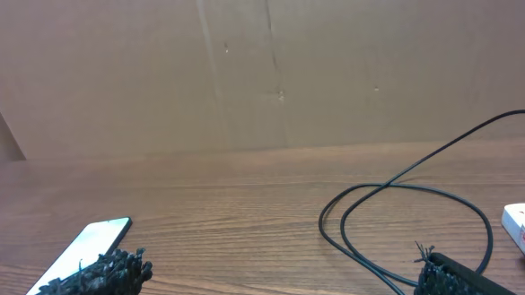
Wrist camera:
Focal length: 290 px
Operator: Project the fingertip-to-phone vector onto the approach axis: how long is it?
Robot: I'd say 0.257 meters.
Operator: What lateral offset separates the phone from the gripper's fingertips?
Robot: Close to 0.271 meters to the left.
